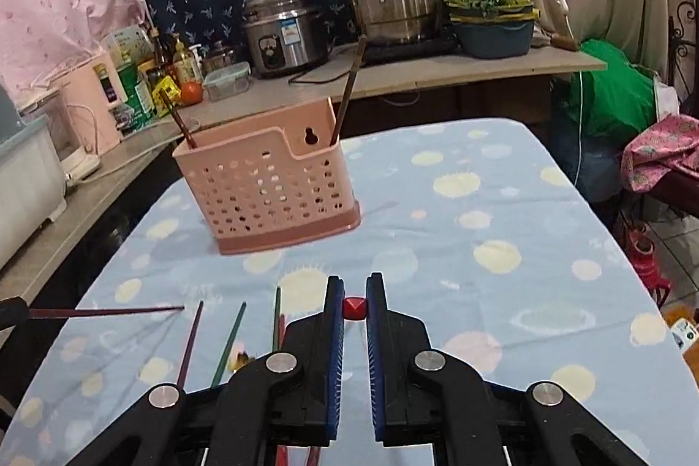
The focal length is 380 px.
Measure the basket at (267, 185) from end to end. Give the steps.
Physical size ≈ 16.1 cm
Edges: (249, 117), (283, 246)
Size in pixels = √((283 − 249)² + (246 − 117)²) = 133 px
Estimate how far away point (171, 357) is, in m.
0.326
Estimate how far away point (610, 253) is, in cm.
31.4
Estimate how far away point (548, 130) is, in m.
1.003
